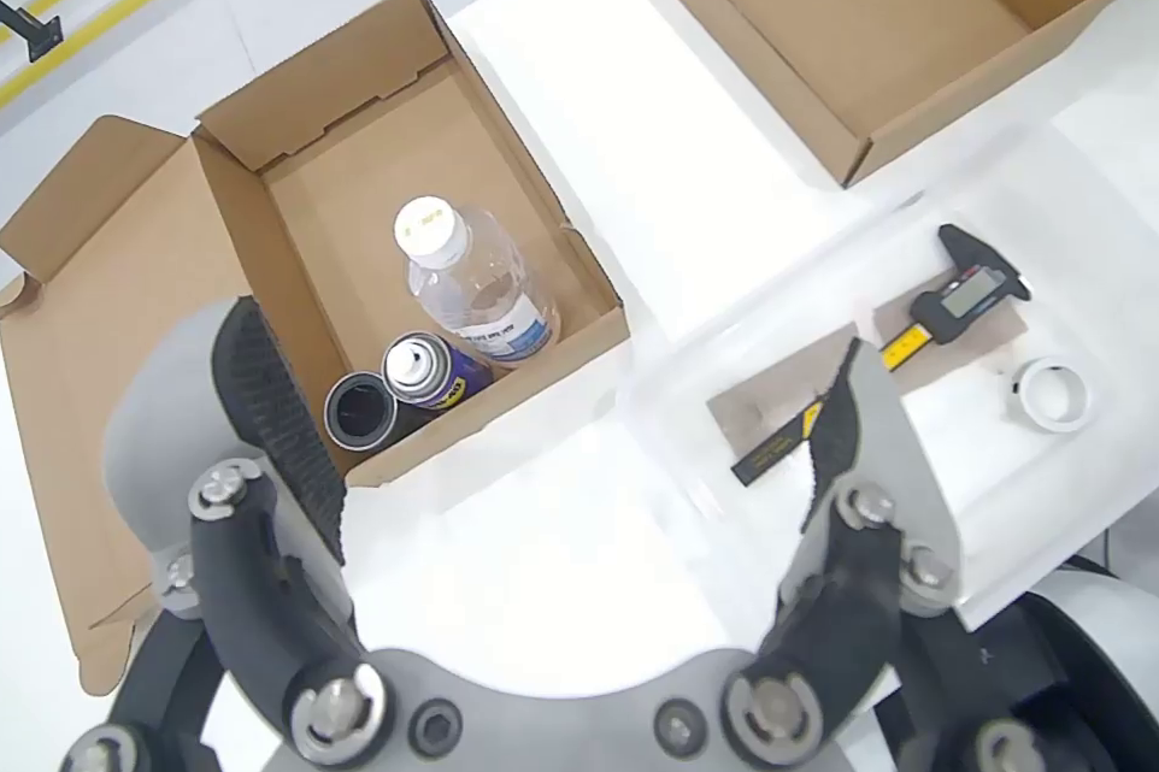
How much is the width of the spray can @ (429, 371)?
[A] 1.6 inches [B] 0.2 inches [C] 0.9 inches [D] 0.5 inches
A
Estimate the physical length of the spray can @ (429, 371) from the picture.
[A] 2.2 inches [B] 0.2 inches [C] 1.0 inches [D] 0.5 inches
A
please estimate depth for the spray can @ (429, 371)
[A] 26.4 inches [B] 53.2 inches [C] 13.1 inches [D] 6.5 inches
C
